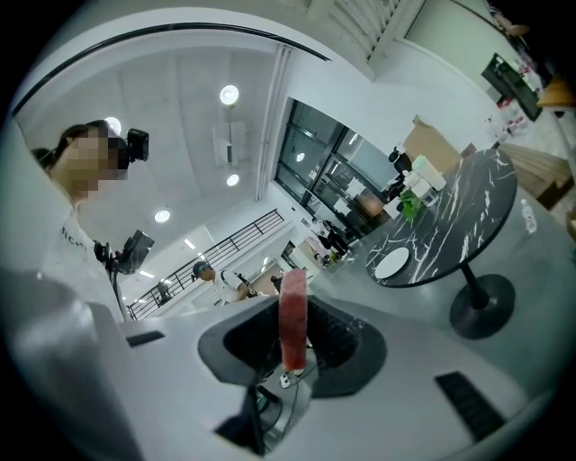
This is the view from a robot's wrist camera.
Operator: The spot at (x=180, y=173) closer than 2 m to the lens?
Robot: nope
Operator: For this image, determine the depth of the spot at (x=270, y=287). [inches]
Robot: roughly 211.7 in
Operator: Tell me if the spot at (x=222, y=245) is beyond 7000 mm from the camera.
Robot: nope
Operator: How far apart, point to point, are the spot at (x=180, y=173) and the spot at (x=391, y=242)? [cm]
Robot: roughly 544.6 cm
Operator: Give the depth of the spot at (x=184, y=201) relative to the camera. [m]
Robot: roughly 4.278 m
